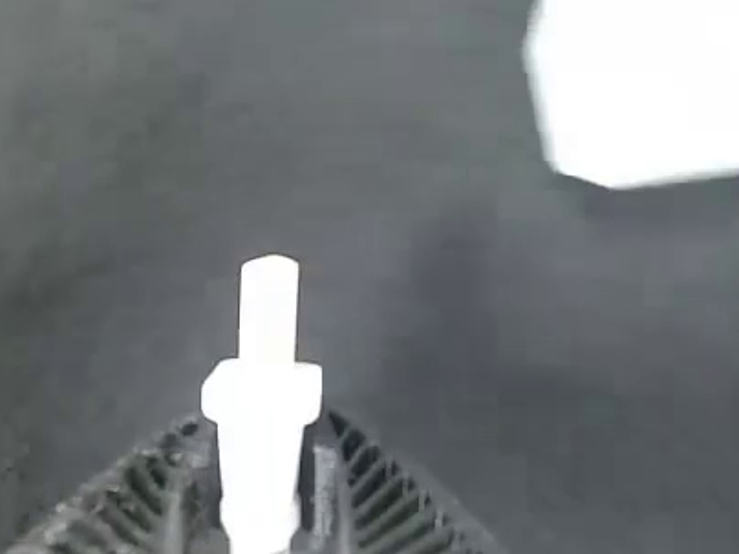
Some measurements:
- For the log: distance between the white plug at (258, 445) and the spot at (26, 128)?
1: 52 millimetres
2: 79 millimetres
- 2
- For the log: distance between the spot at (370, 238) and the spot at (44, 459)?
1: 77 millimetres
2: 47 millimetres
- 1
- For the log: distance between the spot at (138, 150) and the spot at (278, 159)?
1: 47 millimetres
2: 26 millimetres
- 2
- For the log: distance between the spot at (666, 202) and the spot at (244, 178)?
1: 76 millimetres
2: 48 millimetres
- 1
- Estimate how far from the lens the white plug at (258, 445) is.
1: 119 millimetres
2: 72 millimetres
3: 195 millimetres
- 1
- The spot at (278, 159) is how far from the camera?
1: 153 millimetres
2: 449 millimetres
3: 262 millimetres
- 1
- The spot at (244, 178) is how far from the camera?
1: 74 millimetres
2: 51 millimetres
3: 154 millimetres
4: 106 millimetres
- 3
